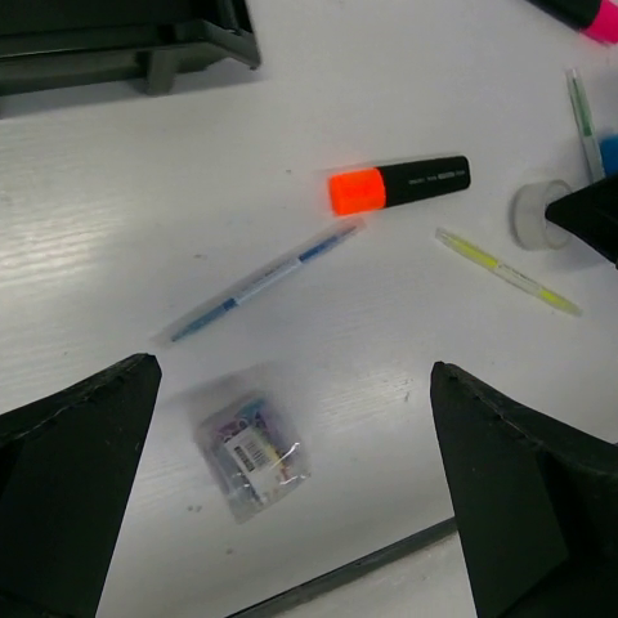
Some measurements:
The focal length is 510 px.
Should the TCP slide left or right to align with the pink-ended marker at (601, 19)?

Right.

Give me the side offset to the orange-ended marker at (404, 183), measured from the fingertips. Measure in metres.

Right: 0.066 meters.

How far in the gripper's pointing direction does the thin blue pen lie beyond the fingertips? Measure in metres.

~0.143 meters.

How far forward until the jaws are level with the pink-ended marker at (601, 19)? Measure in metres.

~0.328 meters.

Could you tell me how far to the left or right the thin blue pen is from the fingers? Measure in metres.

Left: 0.019 meters.

